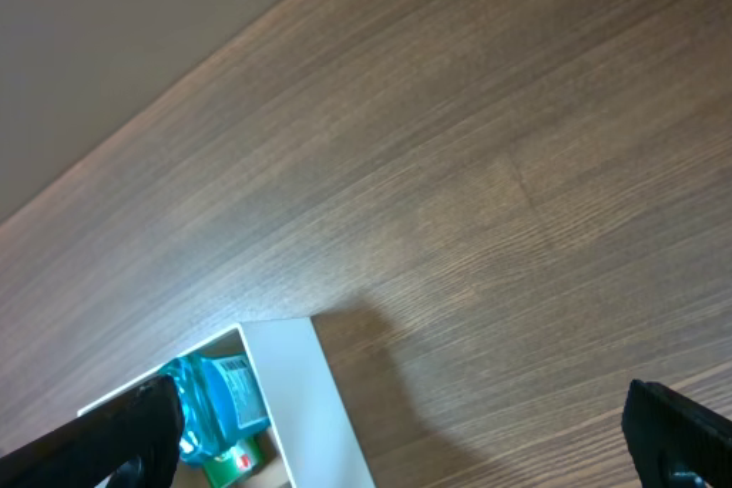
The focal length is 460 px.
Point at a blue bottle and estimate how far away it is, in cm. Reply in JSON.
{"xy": [224, 409], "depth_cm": 34.0}
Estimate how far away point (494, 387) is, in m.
0.377
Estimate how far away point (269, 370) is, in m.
0.359
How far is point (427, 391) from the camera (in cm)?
39.5
